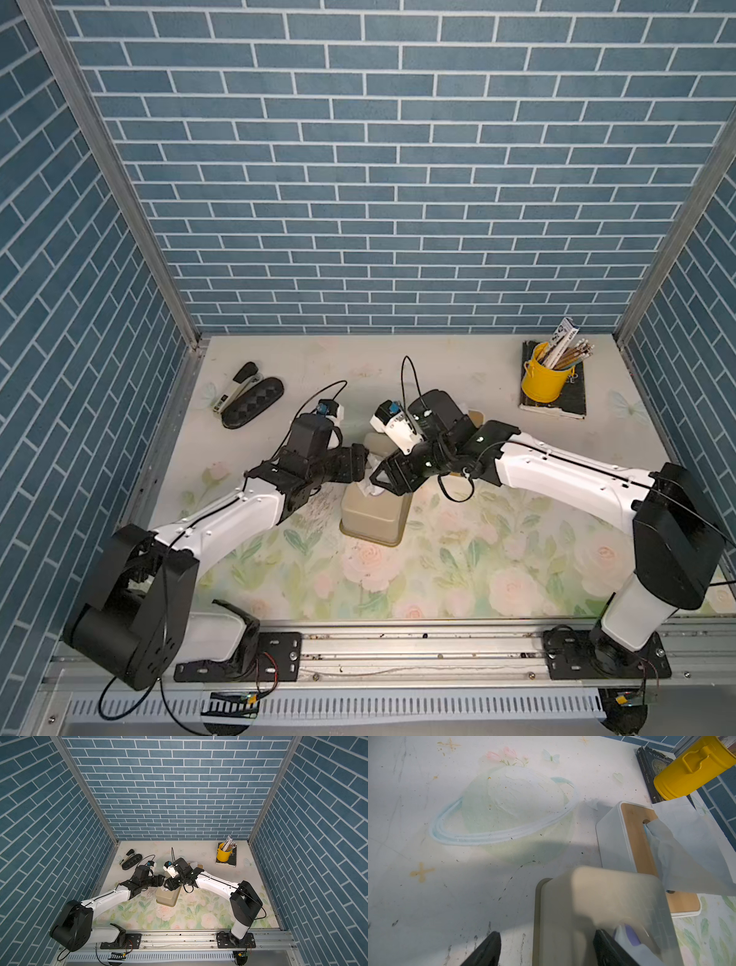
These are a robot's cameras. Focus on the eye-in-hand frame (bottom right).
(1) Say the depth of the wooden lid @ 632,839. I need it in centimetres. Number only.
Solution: 19.5
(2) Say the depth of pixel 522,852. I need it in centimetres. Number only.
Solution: 20.4
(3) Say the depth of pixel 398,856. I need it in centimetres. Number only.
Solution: 15.7
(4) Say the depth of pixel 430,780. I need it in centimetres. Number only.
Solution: 19.7
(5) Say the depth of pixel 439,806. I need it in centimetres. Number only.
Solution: 18.8
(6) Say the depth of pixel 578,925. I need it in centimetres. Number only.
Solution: 9.6
